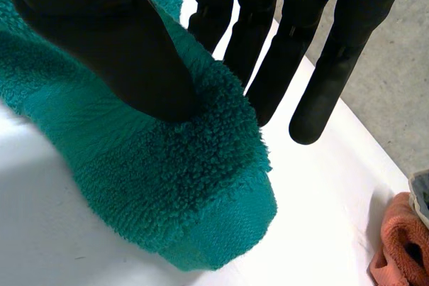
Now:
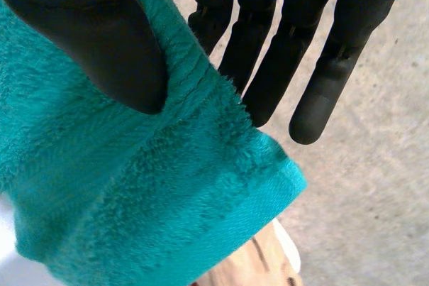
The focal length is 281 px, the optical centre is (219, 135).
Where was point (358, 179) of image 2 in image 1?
out of view
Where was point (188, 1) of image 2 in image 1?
out of view
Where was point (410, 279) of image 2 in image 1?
out of view
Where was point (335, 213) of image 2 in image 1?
out of view
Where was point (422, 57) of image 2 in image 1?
out of view
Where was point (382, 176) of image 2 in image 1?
out of view
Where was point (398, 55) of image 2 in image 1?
out of view
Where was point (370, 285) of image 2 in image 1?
out of view
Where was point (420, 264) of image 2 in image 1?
out of view
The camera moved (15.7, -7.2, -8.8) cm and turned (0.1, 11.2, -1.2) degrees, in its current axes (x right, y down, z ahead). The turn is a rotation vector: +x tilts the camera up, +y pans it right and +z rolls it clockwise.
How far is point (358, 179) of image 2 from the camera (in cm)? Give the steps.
Match in image 1: out of view, so can't triangulate
Estimated depth ~ 63.2 cm
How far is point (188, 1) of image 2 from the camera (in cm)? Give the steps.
Match in image 1: out of view, so can't triangulate
Estimated depth ~ 70.3 cm
